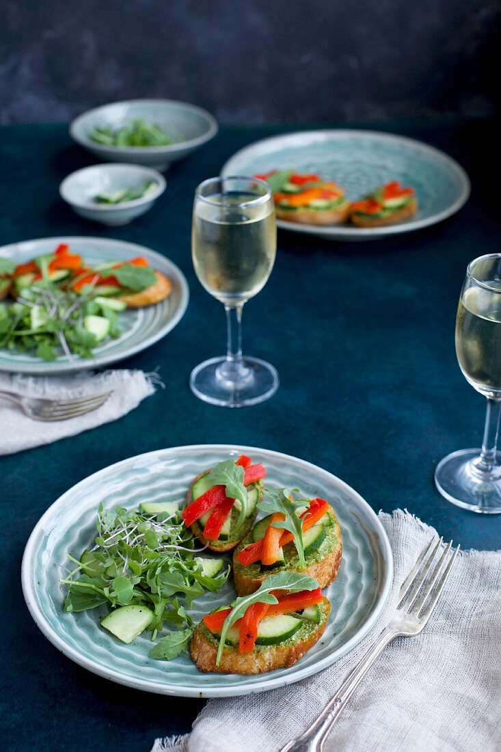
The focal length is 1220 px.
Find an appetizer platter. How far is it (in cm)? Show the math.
Location: (208, 571)
Opposite edges: (22, 578), (391, 565)
Size in pixels = √((391 − 22)² + (578 − 565)²) = 369 px
Physical size ≈ 23.7 cm
Depth = focal length × physical size / size in pixels = 1220 × 23.7 / 369 = 78.4 cm
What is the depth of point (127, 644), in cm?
75.2
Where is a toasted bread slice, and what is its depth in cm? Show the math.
Location: (260, 652)
Opposite edges: (194, 660), (322, 634)
Size in pixels = √((322 − 194)² + (660 − 634)²) = 131 px
Physical size ≈ 7.8 cm
Depth = focal length × physical size / size in pixels = 1220 × 7.8 / 131 = 72.6 cm
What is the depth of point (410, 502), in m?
0.890
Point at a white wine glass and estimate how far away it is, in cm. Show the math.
Location: (234, 280)
Opposite edges: (232, 179), (234, 407)
Size in pixels = √((234 − 232)² + (407 − 179)²) = 228 px
Physical size ≈ 18.2 cm
Depth = focal length × physical size / size in pixels = 1220 × 18.2 / 228 = 97.4 cm
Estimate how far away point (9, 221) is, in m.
1.375
